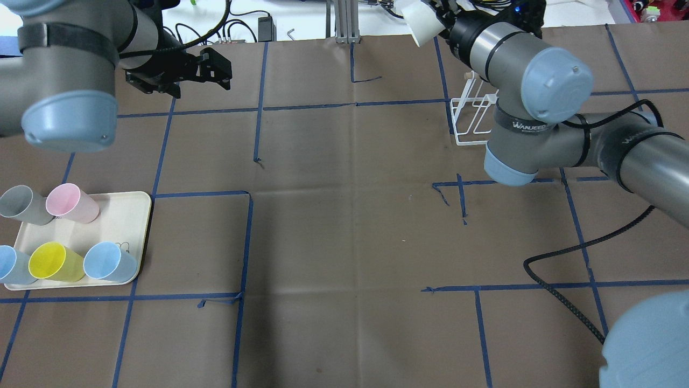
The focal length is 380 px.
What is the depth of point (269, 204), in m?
0.882
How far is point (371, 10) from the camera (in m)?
1.228
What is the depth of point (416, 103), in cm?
97.3
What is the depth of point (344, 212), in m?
0.861
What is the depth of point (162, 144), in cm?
96.4
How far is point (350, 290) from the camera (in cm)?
78.9
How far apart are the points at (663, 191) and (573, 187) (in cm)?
51.1
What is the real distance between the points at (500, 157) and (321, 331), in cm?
48.4
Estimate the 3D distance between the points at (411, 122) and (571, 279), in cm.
49.8
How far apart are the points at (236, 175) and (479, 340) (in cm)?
64.7
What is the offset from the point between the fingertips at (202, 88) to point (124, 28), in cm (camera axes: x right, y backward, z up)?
-0.1, 22.8, 0.4
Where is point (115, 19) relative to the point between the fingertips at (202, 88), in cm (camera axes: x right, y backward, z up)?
-0.1, 24.3, 0.6
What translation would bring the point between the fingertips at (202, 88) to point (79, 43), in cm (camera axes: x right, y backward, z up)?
-0.6, 29.1, -3.8
